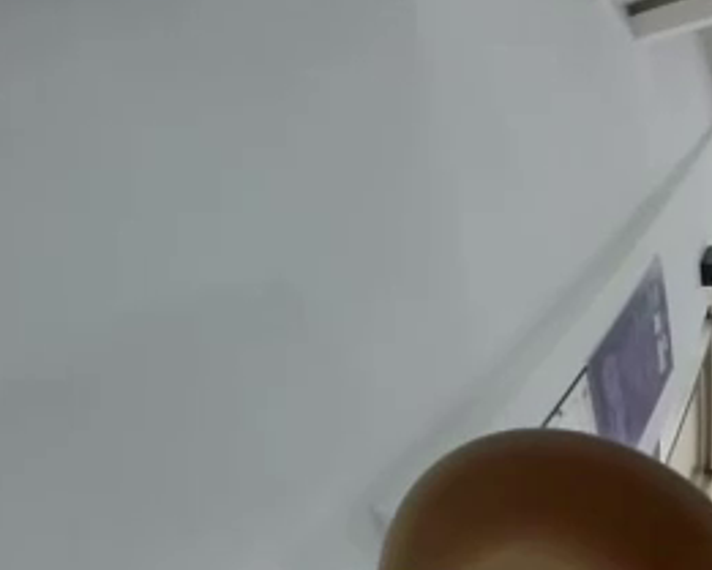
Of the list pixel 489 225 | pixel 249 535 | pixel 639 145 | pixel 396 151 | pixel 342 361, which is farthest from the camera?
pixel 639 145

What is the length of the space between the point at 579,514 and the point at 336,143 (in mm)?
352

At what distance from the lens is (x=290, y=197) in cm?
35.2

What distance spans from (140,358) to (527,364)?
17.84 inches

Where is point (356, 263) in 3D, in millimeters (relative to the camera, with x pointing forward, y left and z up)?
(387, 0, 21)

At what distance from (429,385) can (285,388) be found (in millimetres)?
174

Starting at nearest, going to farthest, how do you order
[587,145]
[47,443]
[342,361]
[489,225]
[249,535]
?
[47,443] < [249,535] < [342,361] < [489,225] < [587,145]

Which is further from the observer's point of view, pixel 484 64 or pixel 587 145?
pixel 587 145

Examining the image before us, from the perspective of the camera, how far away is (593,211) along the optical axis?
0.699m

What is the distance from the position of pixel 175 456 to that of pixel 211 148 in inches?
9.19

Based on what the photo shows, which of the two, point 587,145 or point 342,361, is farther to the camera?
point 587,145

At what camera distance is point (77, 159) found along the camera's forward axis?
0.834 feet

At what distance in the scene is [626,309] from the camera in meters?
0.683

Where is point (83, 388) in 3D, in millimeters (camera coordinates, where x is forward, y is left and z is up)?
(242, 183, -61)

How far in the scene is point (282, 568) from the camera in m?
0.305

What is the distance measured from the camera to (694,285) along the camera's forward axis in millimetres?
1069

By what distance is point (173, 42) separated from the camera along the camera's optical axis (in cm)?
29.7

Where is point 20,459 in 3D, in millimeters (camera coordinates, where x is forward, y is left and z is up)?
(209, 220, -100)

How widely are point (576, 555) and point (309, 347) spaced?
268 mm

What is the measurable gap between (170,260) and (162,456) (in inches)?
5.61

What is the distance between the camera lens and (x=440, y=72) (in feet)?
1.564

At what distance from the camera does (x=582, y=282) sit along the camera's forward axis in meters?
0.651
